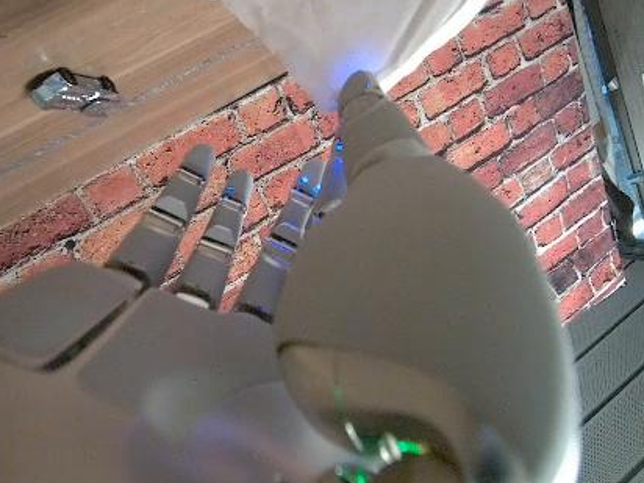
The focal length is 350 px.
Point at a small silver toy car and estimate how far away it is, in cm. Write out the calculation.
Position in the image: (74, 89)
Opposite edges: (71, 110), (76, 72)
Size in pixels = √((76 − 71)² + (110 − 72)²) = 38 px
Real size ≈ 2.5 cm
Distance = focal length × real size / size in pixels = 350 × 2.5 / 38 = 23.0 cm
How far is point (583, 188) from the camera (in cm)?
90.7
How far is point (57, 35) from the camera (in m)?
0.193
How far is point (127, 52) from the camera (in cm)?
25.4
